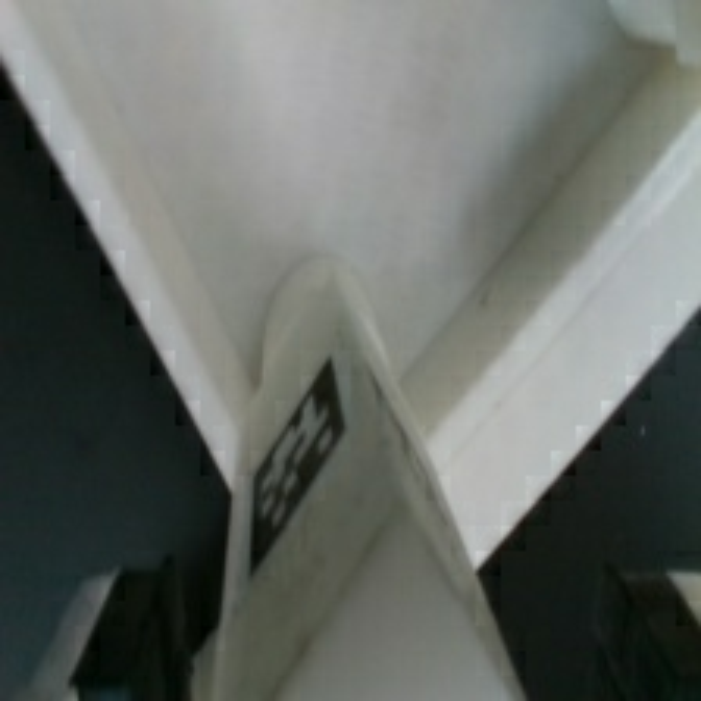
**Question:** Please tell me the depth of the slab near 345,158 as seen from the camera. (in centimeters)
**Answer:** 13.5

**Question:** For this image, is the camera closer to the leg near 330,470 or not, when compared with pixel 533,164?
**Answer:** yes

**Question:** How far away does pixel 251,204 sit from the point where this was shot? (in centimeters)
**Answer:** 13.4

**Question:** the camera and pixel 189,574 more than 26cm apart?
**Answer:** no

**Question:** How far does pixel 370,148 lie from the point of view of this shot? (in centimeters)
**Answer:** 13.6

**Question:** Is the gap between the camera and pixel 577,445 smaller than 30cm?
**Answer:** yes

